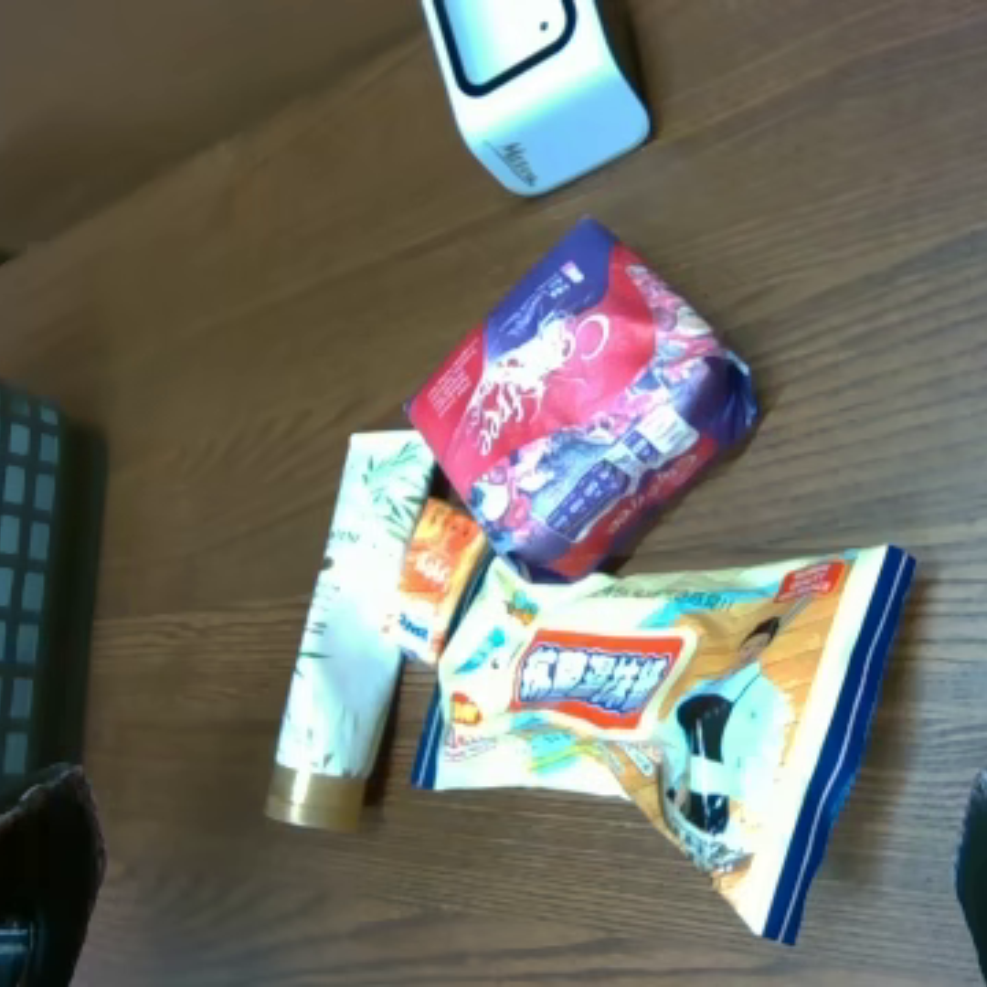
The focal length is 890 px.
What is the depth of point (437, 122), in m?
0.56
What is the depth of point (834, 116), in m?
0.40
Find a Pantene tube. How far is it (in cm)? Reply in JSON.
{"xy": [346, 670], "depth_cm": 45.1}
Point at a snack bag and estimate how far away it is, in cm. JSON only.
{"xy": [656, 689], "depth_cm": 33.1}
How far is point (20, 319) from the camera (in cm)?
84.7
